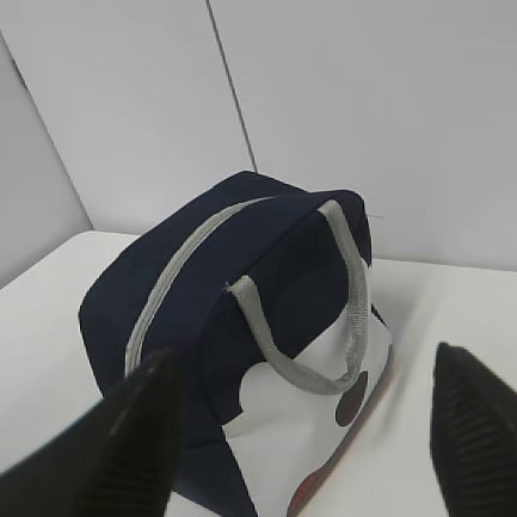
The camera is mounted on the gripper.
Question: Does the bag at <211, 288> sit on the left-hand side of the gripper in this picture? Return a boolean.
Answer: true

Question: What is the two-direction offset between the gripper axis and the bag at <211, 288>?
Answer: 2.2 inches left, 3.9 inches down

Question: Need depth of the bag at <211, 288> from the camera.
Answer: about 15.1 inches

